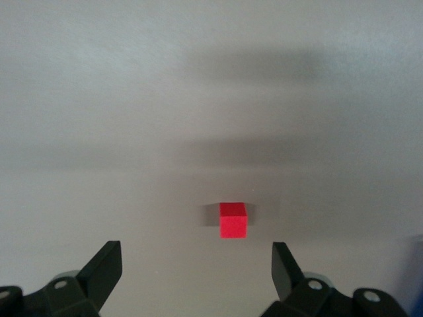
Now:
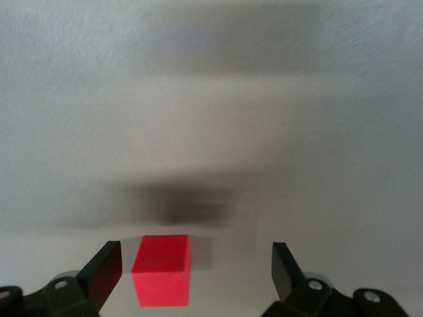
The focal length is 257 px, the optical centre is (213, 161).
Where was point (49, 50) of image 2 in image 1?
[199, 113]
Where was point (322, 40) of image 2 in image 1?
[316, 112]
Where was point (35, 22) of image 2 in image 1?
[196, 102]
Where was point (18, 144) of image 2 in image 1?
[172, 153]
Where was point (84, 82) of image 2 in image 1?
[211, 126]
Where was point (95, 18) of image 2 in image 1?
[222, 101]
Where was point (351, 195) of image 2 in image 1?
[331, 183]
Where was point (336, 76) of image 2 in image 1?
[322, 126]
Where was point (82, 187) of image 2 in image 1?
[197, 176]
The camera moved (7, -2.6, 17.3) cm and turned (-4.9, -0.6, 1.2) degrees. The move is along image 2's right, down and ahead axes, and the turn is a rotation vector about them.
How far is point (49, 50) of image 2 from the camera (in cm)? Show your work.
Match in image 1: (199, 113)
Lens distortion: small
Without the rotation = (199, 113) rotated by (4.9, 0.6, -1.2) degrees = (200, 90)
Disparity in x = 200 - 49 = 151 px
Pixels from centre = 200 - 213 = -13 px
Depth = (focal length · move right - pixels from centre · move ahead) / disparity = (257 · 7 - (-13) · 17.3) / 151 = (1799 - (-224.9)) / 151 = 2023.9 / 151 = 13.4 cm
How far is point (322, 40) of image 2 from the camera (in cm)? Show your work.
Match in image 1: (316, 112)
Lens distortion: small
Without the rotation = (316, 112) rotated by (4.9, 0.6, -1.2) degrees = (320, 86)
Disparity in y = 86 - 40 = 46 px
Pixels from centre = 86 - 161 = -75 px
Depth = (focal length · move down - pixels from centre · move ahead) / disparity = (257 · (-2.6) - (-75) · 17.3) / 46 = (-668.2 - (-1297.5)) / 46 = 629.3 / 46 = 13.7 cm
